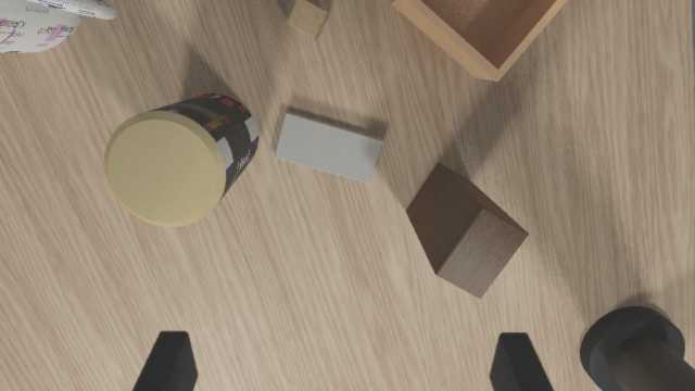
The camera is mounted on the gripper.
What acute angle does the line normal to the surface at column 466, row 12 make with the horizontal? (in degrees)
90 degrees

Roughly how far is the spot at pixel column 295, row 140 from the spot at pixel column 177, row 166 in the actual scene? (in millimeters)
124 millimeters

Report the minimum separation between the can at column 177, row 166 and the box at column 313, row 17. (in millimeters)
69 millimeters

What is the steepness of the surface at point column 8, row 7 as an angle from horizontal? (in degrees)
89 degrees

